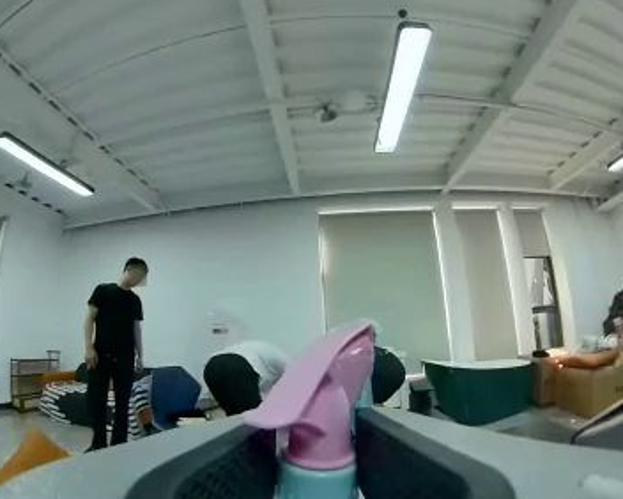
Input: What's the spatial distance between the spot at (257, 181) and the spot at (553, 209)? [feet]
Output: Somewhere around 14.5 ft.
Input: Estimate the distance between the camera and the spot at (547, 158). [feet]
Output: I'd estimate 9.1 ft.
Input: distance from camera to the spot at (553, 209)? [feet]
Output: I'd estimate 10.9 ft.
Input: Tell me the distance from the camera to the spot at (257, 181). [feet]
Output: The spot at (257, 181) sits about 11.1 ft away.
